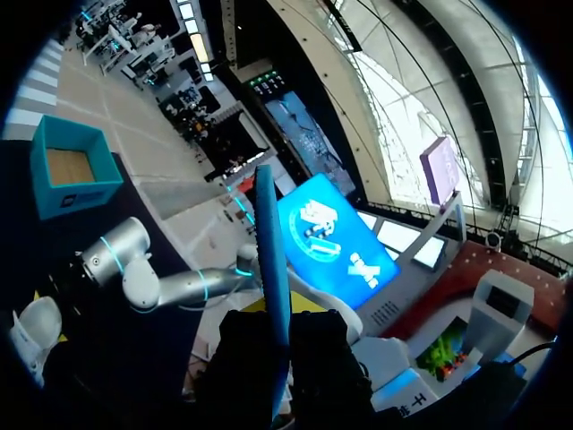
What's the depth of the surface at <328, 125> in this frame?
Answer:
around 275.6 in
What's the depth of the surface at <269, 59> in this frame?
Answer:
around 223.3 in
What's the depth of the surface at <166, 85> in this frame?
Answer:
around 177.1 in
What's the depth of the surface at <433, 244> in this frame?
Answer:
around 87.3 in
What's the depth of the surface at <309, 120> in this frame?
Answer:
around 273.9 in
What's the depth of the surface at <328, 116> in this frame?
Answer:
around 264.2 in
